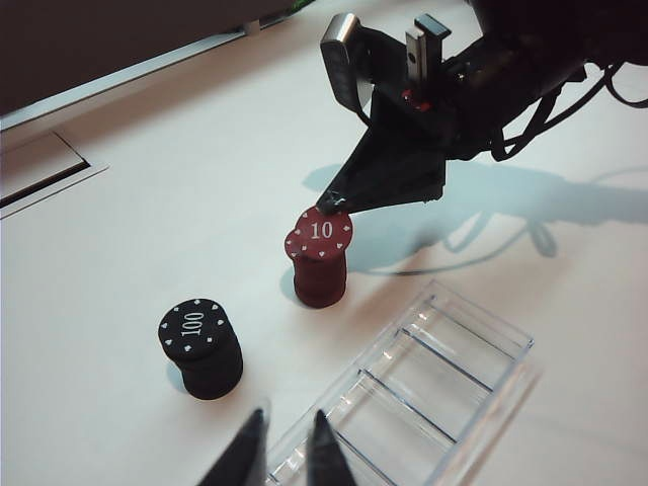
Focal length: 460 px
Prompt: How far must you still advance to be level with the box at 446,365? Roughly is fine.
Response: ~16 cm

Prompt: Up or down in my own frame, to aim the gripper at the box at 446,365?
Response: down

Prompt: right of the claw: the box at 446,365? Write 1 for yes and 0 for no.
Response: 1

